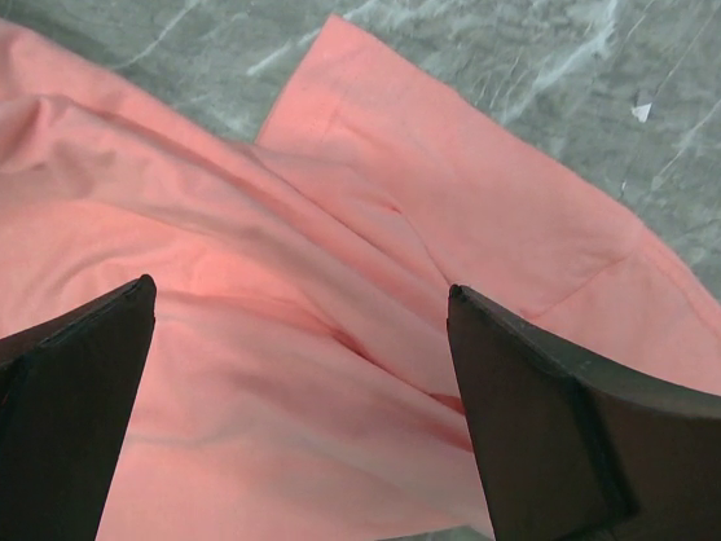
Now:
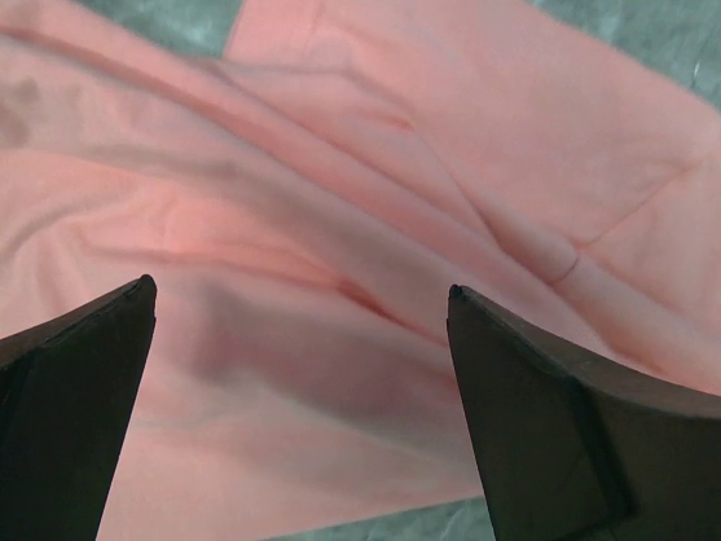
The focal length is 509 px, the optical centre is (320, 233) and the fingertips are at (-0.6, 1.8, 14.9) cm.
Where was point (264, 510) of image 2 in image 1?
[252, 528]
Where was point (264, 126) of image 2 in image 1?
[285, 200]
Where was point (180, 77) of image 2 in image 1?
[223, 157]
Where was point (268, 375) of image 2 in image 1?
[269, 406]
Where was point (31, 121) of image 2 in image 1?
[101, 180]
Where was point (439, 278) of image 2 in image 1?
[416, 333]
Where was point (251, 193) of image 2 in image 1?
[269, 252]
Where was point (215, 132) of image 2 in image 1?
[247, 202]
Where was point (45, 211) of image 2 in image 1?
[96, 252]
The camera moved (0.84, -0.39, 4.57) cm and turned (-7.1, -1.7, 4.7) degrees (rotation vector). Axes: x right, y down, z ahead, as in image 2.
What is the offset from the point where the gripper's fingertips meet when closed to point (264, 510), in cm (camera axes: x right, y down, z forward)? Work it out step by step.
Same point in image 1: (252, 528)
Lens distortion: small
Without the rotation = (252, 528) rotated by (7.1, 1.7, -4.7) degrees = (291, 452)
Disparity in y = 452 - 510 = -58 px
Pixels from centre = 452 - 233 = 219 px
Depth = (focal length × move down - pixels from centre × move ahead) / disparity = (509 × (-0.39) - 219 × 4.57) / (-58) = (-198.51 - 1000.83) / (-58) = -1199.34 / (-58) = 20.7 cm
Right of the camera = (x - centre x) × depth / focal length = (264 - 320) × 20.7 / 509 = -2.3 cm
Down from the camera = (y - centre y) × depth / focal length = (510 - 233) × 20.7 / 509 = 11.3 cm
From the fingertips = (right, down, depth) - fingertips = (-2.3, 11.3, 20.7) - (-0.6, 1.8, 14.9) = (-1.7, 9.5, 5.8) cm
Between the fingers? no
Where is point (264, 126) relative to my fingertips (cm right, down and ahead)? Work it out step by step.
Same point in image 1: (285, 200)
Lens distortion: small
Without the rotation = (285, 200) rotated by (7.1, 1.7, -4.7) degrees = (294, 138)
Disparity in x = 294 - 264 = 30 px
Pixels from centre = 294 - 320 = -26 px
Depth = (focal length × move right - pixels from centre × move ahead) / disparity = (509 × 0.84 - (-26) × 4.57) / 30 = (427.56 - (-118.82)) / 30 = 546.38 / 30 = 18.2 cm
Right of the camera = (x - centre x) × depth / focal length = (264 - 320) × 18.2 / 509 = -2.0 cm
Down from the camera = (y - centre y) × depth / focal length = (126 - 233) × 18.2 / 509 = -3.8 cm
From the fingertips = (right, down, depth) - fingertips = (-2.0, -3.8, 18.2) - (-0.6, 1.8, 14.9) = (-1.4, -5.6, 3.3) cm
Between the fingers? no
